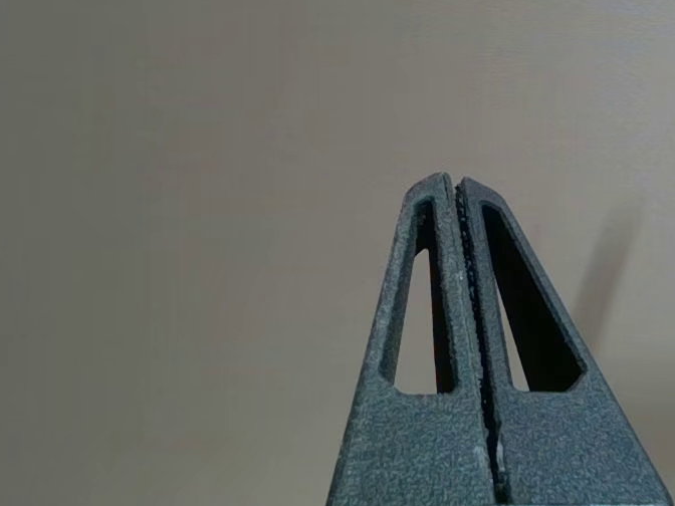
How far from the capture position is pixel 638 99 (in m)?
0.402

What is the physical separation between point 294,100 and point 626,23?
0.685 ft

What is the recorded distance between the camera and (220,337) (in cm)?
54.2

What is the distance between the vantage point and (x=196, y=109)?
1.384ft

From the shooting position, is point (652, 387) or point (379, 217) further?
point (652, 387)

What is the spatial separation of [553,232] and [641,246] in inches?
2.79

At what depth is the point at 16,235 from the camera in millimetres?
488

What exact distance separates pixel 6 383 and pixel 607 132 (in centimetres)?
52.3

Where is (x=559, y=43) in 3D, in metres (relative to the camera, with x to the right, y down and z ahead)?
(0.136, -0.128, 0.383)

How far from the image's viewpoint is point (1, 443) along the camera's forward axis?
632mm

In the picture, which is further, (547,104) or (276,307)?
(276,307)

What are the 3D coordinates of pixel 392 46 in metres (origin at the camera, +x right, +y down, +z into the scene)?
(0.034, -0.125, 0.390)

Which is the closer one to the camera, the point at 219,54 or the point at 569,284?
the point at 219,54

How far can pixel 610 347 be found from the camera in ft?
1.757

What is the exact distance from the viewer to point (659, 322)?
519mm

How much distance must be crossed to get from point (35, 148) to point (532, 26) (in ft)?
1.077

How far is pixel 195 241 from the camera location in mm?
484

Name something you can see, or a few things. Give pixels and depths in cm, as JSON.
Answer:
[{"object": "door", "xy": [152, 103], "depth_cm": 42.0}]
